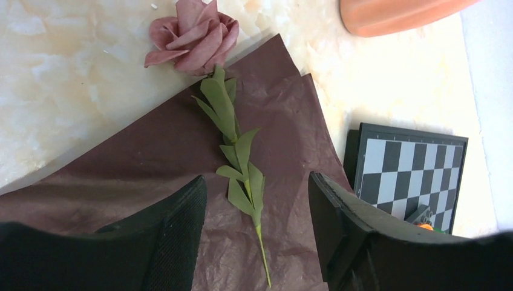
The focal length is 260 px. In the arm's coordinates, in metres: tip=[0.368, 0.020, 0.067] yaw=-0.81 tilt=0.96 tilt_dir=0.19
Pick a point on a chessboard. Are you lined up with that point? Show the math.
Chessboard: pixel (403, 163)
Where the gripper would land, going straight down: (229, 169)
Gap right in the image ~ 0.234 m
Gap up in the image ~ -0.020 m (as if seen from straight overhead; perspective puts the point's pixel above the landing spot)
Image right, in the arm's axes = (cos(yaw), sin(yaw)) = (cos(-0.81), sin(-0.81)) = (0.689, -0.724)
Image up, in the arm's axes = (-sin(yaw), cos(yaw)) = (0.724, 0.689)
Move = gap right * image right + gap up * image up = 0.234 * (0.689, -0.724) + (-0.020) * (0.724, 0.689) = (0.147, -0.183) m
New position = tip + move = (0.368, 0.020) + (0.147, -0.183) = (0.515, -0.163) m
Distance to move = sqrt(0.147**2 + (-0.183)**2) = 0.235 m
Lined up (within 0.02 m)? 0.235 >= 0.02, so no
